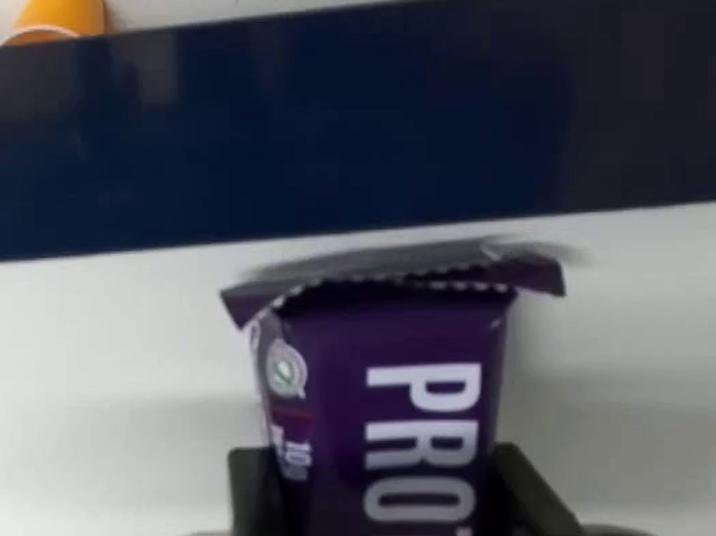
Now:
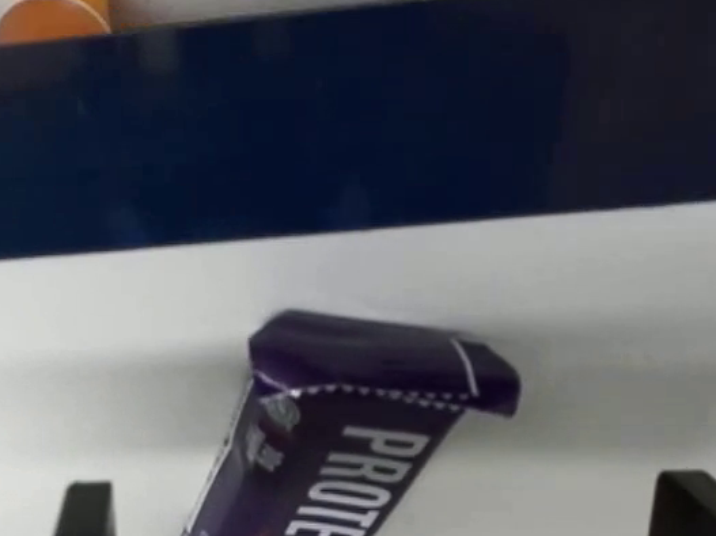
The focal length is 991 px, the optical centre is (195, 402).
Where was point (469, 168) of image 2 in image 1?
[462, 172]
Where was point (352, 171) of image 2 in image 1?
[337, 176]
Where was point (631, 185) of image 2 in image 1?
[637, 187]
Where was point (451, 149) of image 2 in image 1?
[444, 153]
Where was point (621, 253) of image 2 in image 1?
[628, 261]
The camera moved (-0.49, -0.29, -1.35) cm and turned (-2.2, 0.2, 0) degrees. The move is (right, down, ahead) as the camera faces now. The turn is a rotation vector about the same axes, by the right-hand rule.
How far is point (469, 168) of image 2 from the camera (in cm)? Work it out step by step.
Same point in image 1: (462, 172)
Lens distortion: small
With the camera's turn undone = (462, 172) rotated by (2.2, -0.2, 0) degrees = (461, 132)
Shift in y = 132 − 168 = -36 px
Pixels from centre = 132 − 402 = -270 px
Depth = (focal length × move down − pixels from centre × move ahead) / shift = (991 × (-0.29) − (-270) × (-1.35)) / (-36) = (-287.39 − 364.5) / (-36) = -651.89 / (-36) = 18.1 cm
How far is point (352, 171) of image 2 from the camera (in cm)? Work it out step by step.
Same point in image 1: (337, 176)
Lens distortion: small
With the camera's turn undone = (337, 176) rotated by (2.2, -0.2, 0) degrees = (335, 136)
Shift in y = 136 − 171 = -35 px
Pixels from centre = 136 − 402 = -266 px
Depth = (focal length × move down − pixels from centre × move ahead) / shift = (991 × (-0.29) − (-266) × (-1.35)) / (-35) = (-287.39 − 359.1) / (-35) = -646.49 / (-35) = 18.5 cm
